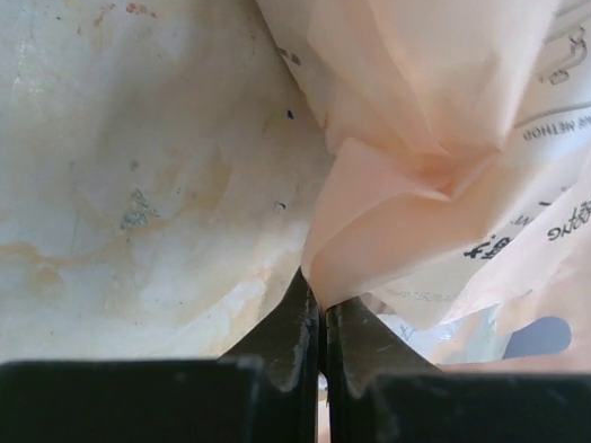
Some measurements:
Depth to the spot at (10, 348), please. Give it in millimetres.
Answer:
about 132 mm
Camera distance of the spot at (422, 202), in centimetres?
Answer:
about 11.4 cm
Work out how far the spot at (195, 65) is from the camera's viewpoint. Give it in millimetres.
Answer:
about 139 mm
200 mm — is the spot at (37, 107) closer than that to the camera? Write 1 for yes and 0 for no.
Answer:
1
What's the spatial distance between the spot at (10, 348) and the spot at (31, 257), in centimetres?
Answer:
about 2.6 cm
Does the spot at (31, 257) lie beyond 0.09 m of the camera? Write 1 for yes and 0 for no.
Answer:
1
